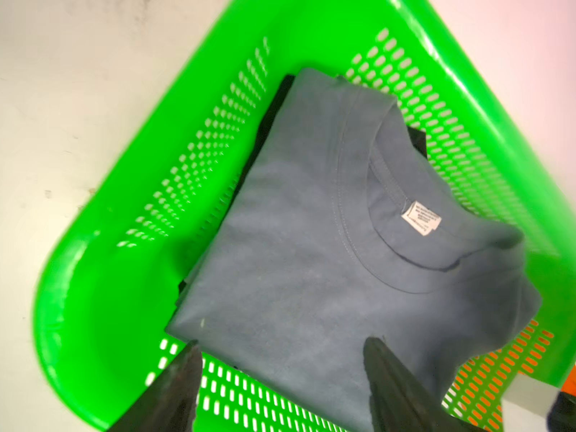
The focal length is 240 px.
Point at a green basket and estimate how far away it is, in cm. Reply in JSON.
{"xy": [136, 240], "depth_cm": 13.3}
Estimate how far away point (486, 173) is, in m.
0.189
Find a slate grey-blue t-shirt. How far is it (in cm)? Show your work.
Pixel: (349, 252)
Opposite edges: (306, 407), (431, 167)
Apparent size = √((431 - 306)² + (407 - 167)²) = 271 px
Actual size ≈ 19.5 cm
Depth = focal length × actual size / apparent size = 240 × 19.5 / 271 = 17.3 cm
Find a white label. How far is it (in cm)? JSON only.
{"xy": [424, 219], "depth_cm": 19.3}
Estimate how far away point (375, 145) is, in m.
0.178
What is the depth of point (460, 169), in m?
0.198
